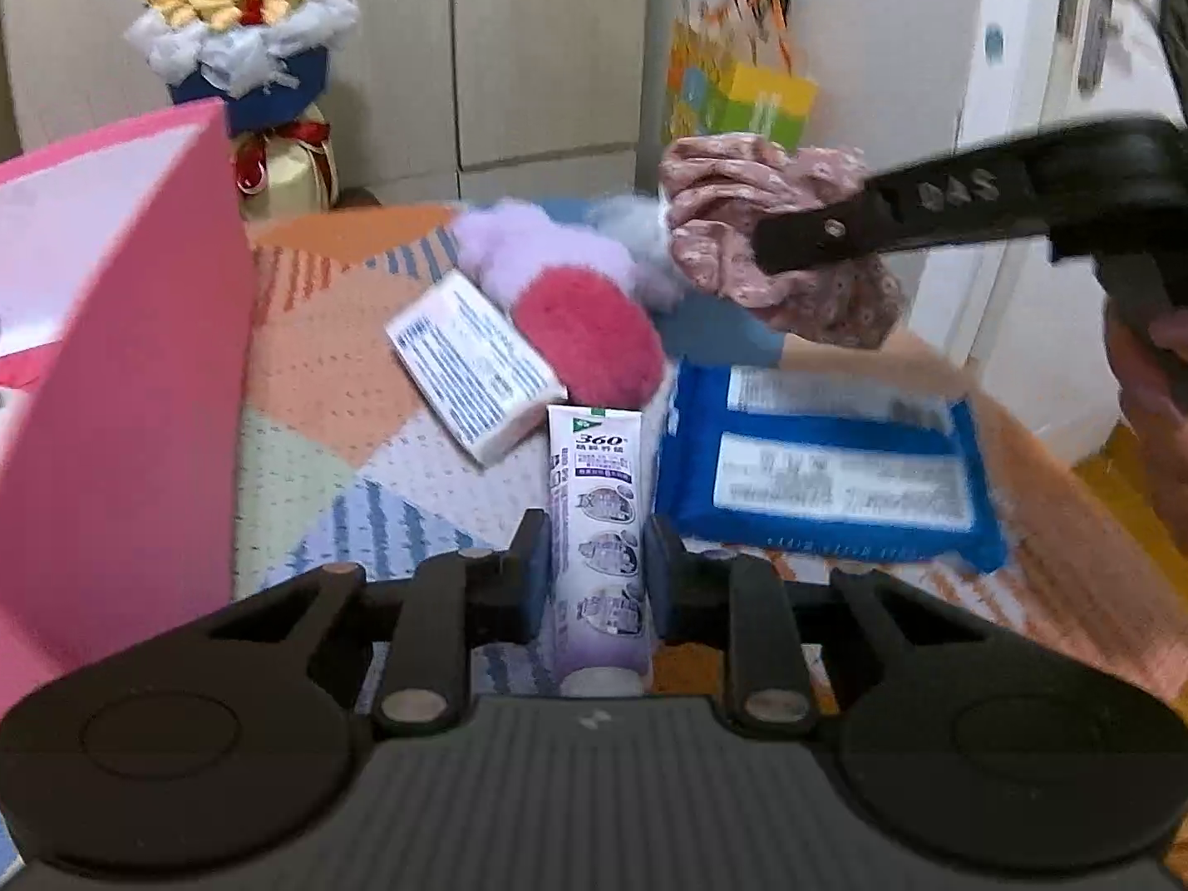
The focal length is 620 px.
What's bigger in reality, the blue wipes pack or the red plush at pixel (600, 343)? the blue wipes pack
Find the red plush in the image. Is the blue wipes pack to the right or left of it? right
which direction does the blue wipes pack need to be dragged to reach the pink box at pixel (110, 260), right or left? left
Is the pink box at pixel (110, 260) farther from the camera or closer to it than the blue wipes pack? closer
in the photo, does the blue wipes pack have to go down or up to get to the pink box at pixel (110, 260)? up
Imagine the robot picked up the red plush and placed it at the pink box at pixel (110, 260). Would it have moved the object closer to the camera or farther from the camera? closer
